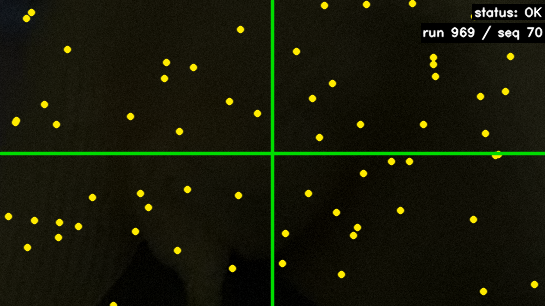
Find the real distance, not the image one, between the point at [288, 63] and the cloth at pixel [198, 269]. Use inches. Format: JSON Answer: {"result_in": 1.1}
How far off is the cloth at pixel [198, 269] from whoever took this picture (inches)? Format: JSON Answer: {"result_in": 3.4}
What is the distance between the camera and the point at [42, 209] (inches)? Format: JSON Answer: {"result_in": 3.5}
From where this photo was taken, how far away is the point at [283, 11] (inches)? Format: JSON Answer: {"result_in": 3.5}
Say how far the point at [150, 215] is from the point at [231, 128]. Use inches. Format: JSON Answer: {"result_in": 0.6}
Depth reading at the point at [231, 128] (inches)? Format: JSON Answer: {"result_in": 3.5}
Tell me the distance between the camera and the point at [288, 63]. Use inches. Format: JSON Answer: {"result_in": 3.4}
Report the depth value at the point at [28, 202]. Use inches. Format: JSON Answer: {"result_in": 3.5}
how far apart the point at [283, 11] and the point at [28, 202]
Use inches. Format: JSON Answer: {"result_in": 1.7}
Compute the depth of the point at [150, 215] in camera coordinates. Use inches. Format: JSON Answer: {"result_in": 3.5}
